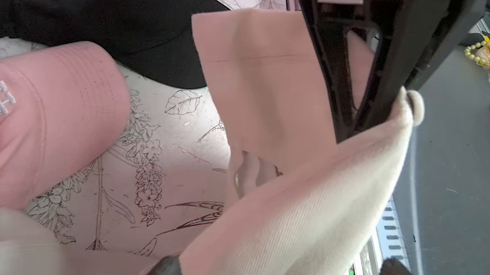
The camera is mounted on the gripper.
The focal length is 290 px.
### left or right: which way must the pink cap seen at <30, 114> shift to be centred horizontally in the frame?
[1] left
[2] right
2

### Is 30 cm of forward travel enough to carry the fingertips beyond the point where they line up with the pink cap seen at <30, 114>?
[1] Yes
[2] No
1

